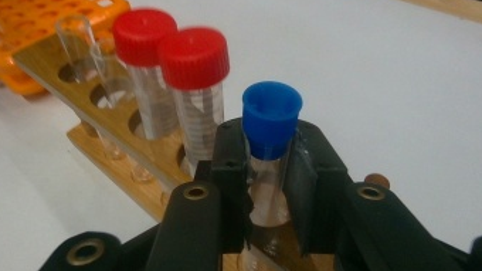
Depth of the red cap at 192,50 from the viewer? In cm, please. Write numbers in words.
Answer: Nine centimetres.
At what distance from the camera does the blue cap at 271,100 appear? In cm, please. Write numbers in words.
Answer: Eight centimetres.
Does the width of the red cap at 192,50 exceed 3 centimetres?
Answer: No.
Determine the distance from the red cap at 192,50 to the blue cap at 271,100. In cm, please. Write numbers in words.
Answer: Three centimetres.
